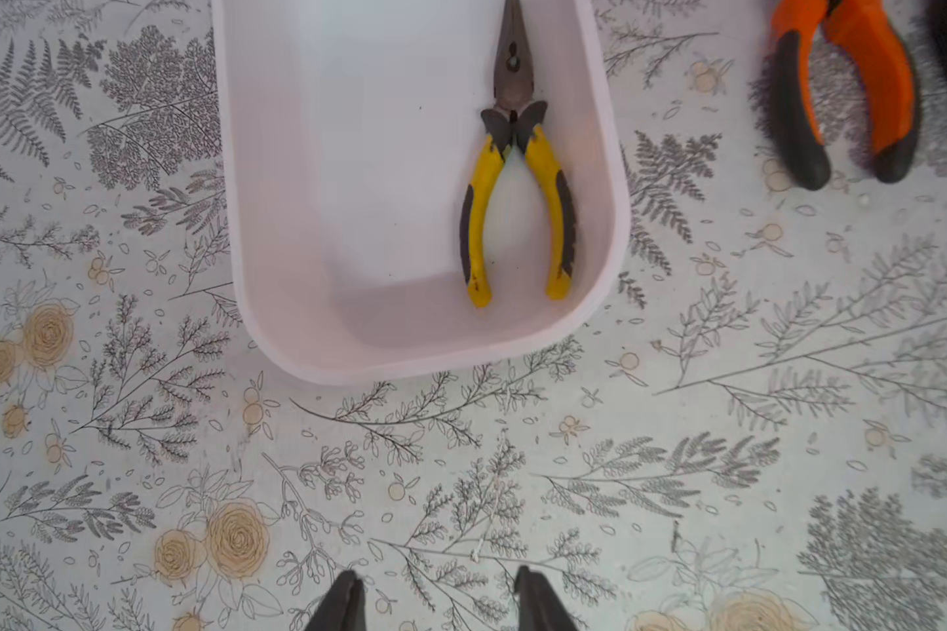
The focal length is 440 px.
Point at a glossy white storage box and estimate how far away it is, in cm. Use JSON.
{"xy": [356, 18], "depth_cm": 25.6}
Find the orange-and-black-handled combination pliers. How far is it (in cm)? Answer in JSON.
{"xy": [828, 2], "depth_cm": 20.1}
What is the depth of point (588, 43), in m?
0.169
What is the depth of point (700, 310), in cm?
20.9
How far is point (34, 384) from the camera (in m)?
0.279
